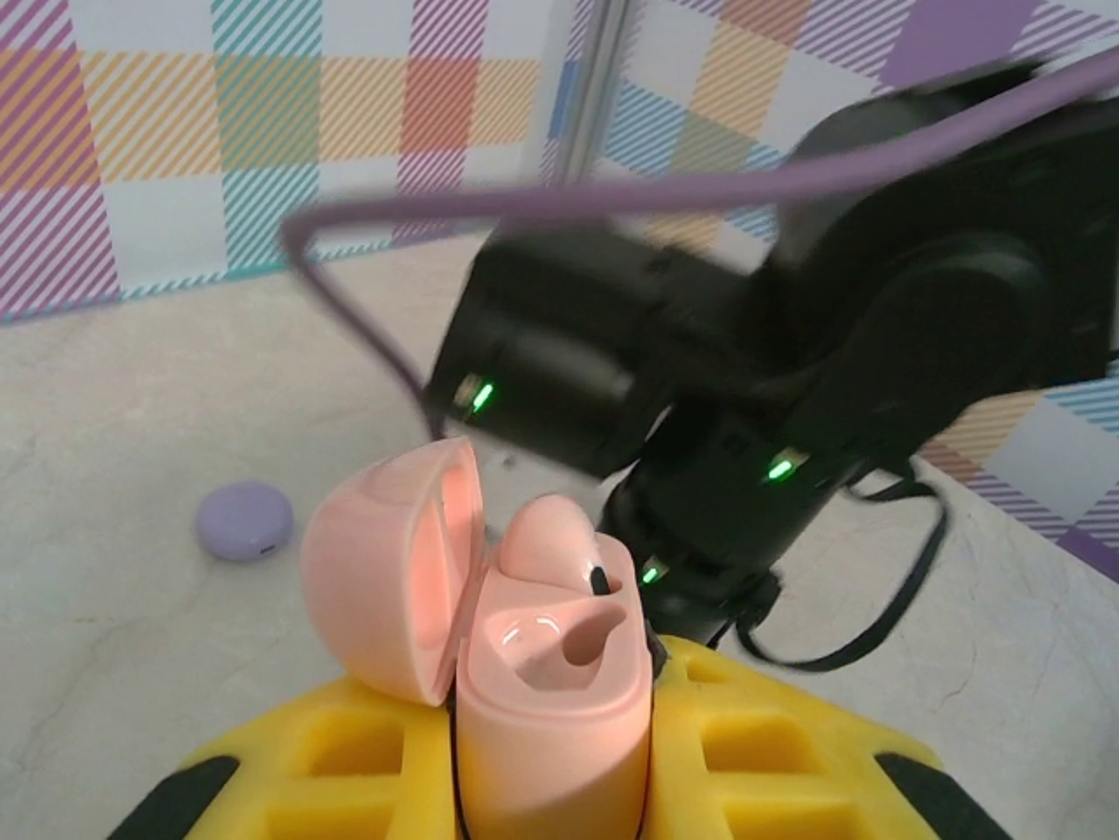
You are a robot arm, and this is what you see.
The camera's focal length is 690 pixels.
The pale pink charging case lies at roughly 3 inches from the camera.
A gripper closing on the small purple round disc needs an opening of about 2 inches.
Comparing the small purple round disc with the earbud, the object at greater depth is the small purple round disc.
